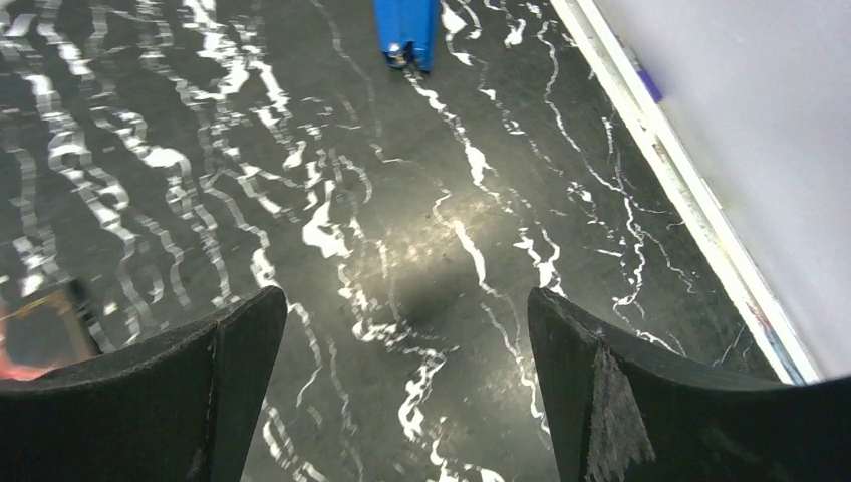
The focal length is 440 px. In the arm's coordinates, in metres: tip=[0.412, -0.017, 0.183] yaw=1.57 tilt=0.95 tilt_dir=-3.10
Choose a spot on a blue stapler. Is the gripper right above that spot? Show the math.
Blue stapler: at (405, 20)
Spot straight below the gripper: (427, 285)
Offset right in the image: about -0.012 m
Offset up in the image: about 0.186 m
Image right, in the arm's axes = (cos(yaw), sin(yaw)) = (cos(1.57), sin(1.57)) = (0.001, 1.000)
Image up, in the arm's axes = (-sin(yaw), cos(yaw)) = (-1.000, 0.001)
Move = offset right * image right + offset up * image up = -0.012 * (0.001, 1.000) + 0.186 * (-1.000, 0.001) = (-0.186, -0.012) m
New position = tip + move = (0.412, -0.017) + (-0.186, -0.012) = (0.226, -0.029) m
Distance to move = sqrt((-0.186)^2 + (-0.012)^2) = 0.186 m
Lined up (within 0.02 m)? 0.186 >= 0.02, so no
